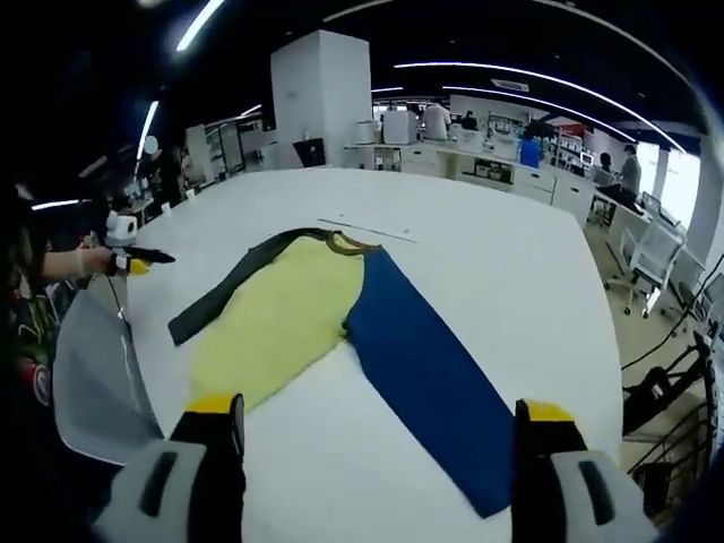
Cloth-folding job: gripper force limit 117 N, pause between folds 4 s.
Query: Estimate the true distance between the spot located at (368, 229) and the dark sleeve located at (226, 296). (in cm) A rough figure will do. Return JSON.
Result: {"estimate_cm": 35}
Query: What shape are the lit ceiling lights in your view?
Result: Long, thin strips
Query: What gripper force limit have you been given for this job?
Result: 117 N
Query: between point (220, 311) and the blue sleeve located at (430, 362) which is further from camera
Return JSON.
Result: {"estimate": "point (220, 311)"}
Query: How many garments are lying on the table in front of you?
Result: There is one garment on the table.
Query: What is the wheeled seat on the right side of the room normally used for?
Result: It is normally used for sitting on, such as at a desk.
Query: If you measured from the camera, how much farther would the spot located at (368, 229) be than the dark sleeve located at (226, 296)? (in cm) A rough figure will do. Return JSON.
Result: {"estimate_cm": 18}
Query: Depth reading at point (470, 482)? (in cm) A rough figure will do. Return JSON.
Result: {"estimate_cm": 15}
